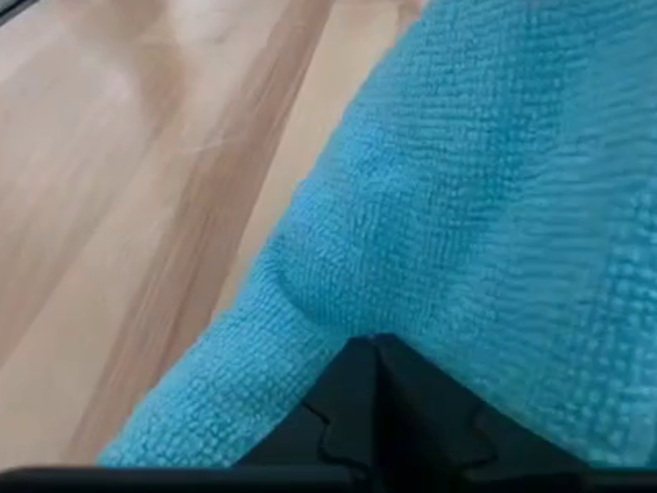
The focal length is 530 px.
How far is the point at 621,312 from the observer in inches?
3.09

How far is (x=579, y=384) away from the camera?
8.0 centimetres

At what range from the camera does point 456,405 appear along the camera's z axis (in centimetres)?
7.3

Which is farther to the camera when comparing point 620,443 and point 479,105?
point 479,105

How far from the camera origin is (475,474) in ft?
0.182

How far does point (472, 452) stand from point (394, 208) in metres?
0.059

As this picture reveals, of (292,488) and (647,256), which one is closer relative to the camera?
(292,488)

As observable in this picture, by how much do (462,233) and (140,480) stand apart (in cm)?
8.1

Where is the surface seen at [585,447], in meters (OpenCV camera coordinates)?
(0.038, 0.030, 0.078)

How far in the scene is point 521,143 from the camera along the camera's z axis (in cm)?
9.9

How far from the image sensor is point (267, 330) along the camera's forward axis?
10.7 centimetres

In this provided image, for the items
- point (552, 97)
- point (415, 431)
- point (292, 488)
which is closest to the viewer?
point (292, 488)

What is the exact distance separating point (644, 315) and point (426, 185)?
46 millimetres

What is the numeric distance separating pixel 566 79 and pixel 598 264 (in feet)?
0.116

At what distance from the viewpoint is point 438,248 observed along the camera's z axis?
106 mm

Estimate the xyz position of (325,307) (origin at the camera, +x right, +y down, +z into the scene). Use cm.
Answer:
(-0.1, 1.3, 11.1)

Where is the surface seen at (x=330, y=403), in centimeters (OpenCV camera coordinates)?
(0.0, 2.2, 7.3)

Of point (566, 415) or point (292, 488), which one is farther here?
point (566, 415)

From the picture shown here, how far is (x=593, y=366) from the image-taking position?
79 millimetres

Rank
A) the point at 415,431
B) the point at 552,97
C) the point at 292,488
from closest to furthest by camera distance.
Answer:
1. the point at 292,488
2. the point at 415,431
3. the point at 552,97

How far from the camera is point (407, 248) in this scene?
108 millimetres
